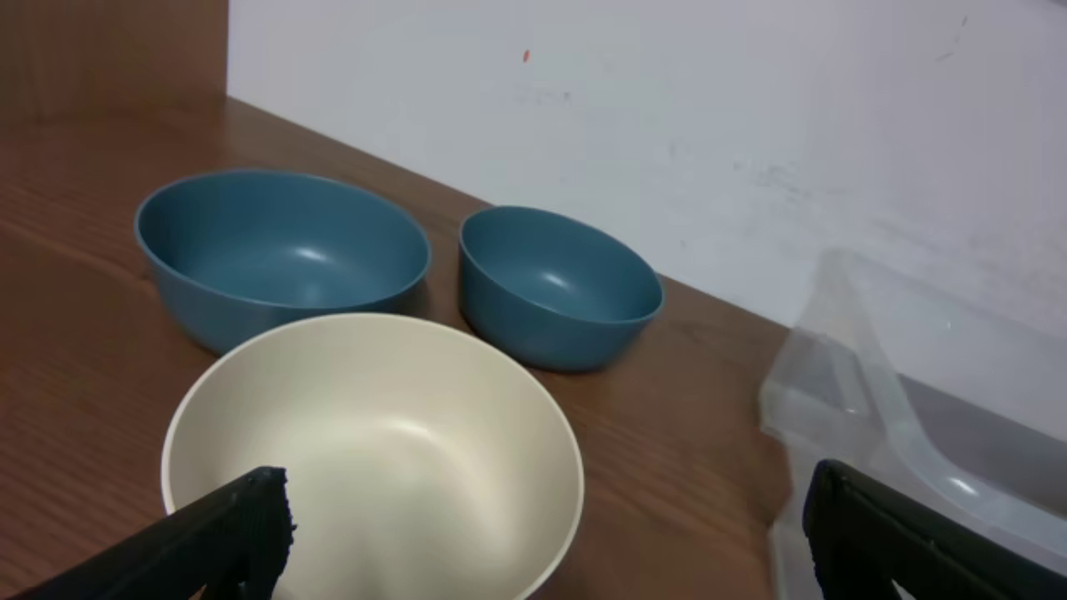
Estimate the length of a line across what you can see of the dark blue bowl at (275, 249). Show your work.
Actual span ~ 16.0 cm
Opposite edges: (153, 278), (409, 215)
Span in the image = sqrt((409 - 153)**2 + (278 - 215)**2) = 264 px
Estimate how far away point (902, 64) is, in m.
0.468
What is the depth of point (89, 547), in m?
0.217
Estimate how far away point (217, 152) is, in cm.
52.8
